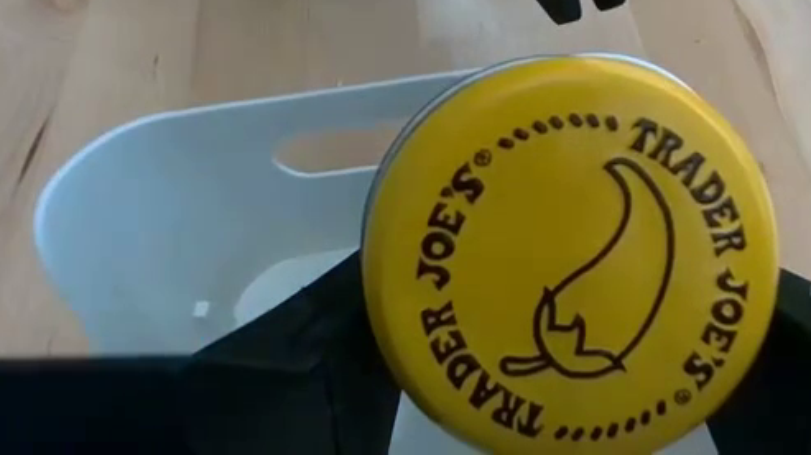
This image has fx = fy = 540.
The Euclidean distance from the gripper fingertips to the yellow-lidded jar @ 566,250 is 45 millimetres.
